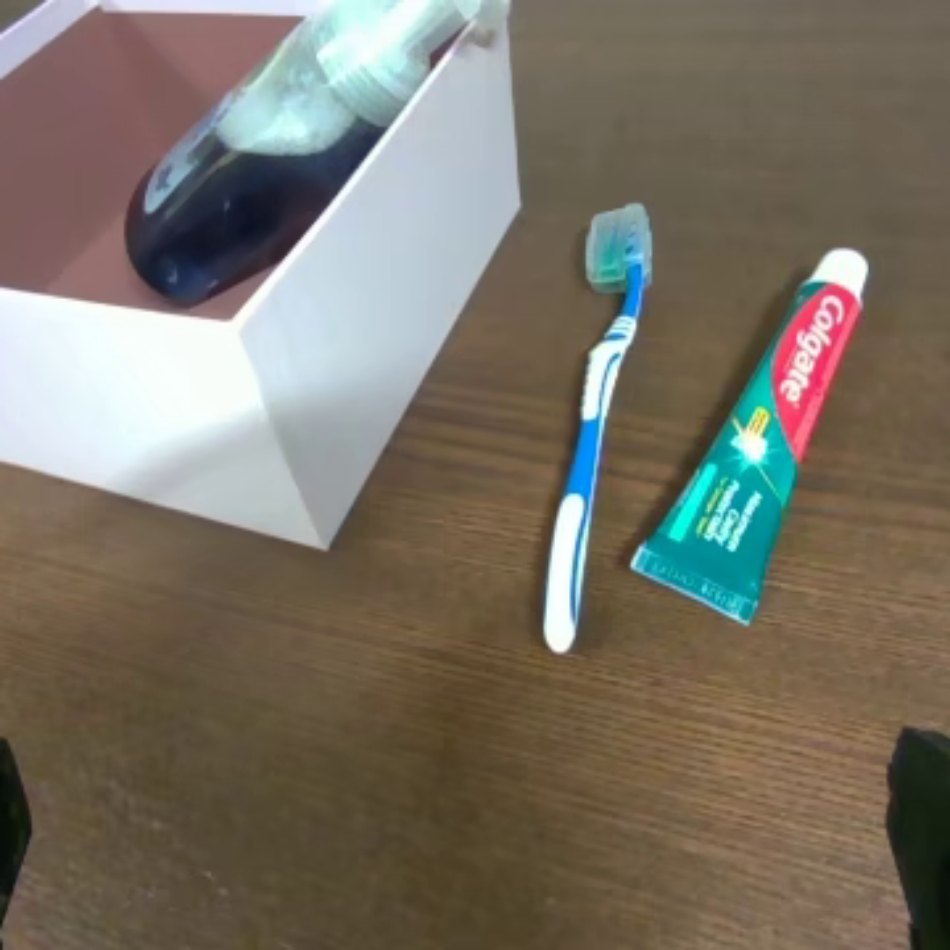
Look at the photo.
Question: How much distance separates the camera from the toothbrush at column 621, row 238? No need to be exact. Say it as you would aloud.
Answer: Thirteen inches.

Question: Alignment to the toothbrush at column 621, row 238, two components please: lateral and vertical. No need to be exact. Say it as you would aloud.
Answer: Three inches right / one inch up.

